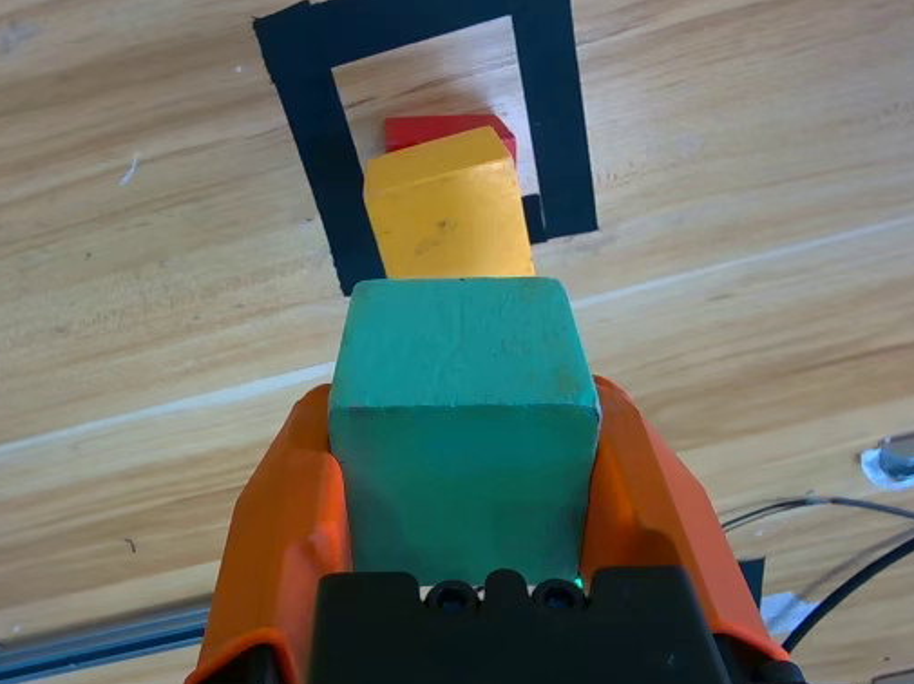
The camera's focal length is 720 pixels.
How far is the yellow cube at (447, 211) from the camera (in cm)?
18.9
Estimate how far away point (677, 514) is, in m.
0.095
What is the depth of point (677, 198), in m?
0.270
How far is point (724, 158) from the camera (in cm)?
26.3
